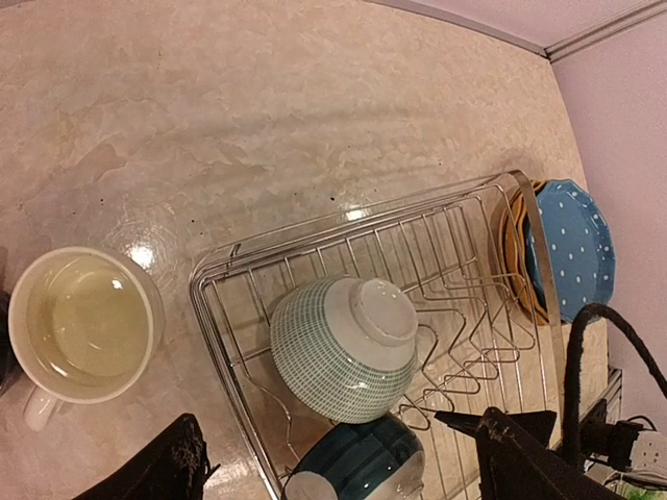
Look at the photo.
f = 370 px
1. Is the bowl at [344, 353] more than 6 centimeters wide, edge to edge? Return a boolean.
True
